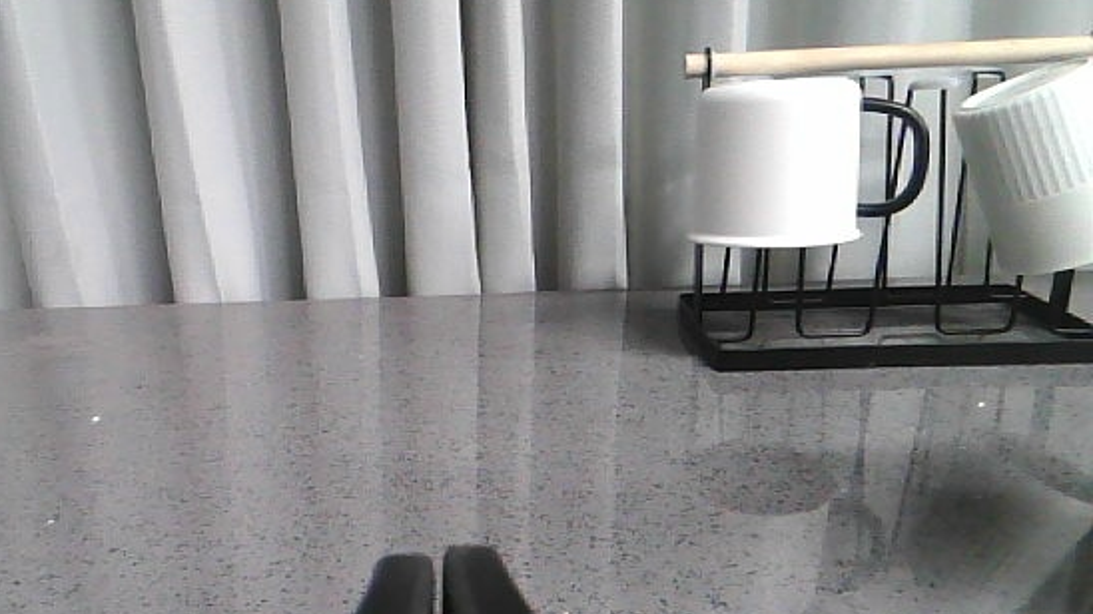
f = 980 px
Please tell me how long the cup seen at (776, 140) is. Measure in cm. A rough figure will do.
close to 12 centimeters
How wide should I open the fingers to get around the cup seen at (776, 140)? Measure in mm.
87 millimeters, roughly.
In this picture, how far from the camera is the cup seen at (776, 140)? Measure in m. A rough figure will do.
0.52 meters, roughly.
